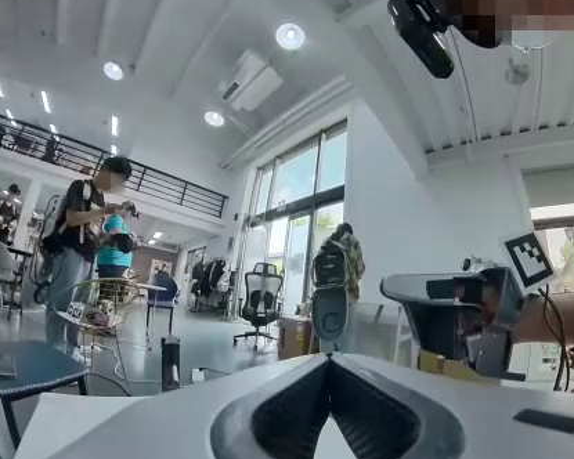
The estimated depth of the point at (257,213) from the camera is 5.6 metres.
The estimated depth of the point at (458,156) from the camera is 1.9 metres.
The estimated depth of the point at (208,69) from the camera is 4.5 metres.
The estimated depth of the point at (480,208) from the camera is 1.6 metres.
The estimated depth of the point at (306,97) from the camera is 4.0 metres.
The estimated depth of the point at (466,210) from the camera is 1.7 metres.
Straight-line distance, the point at (208,69) to the point at (480,208): 6.1 metres.
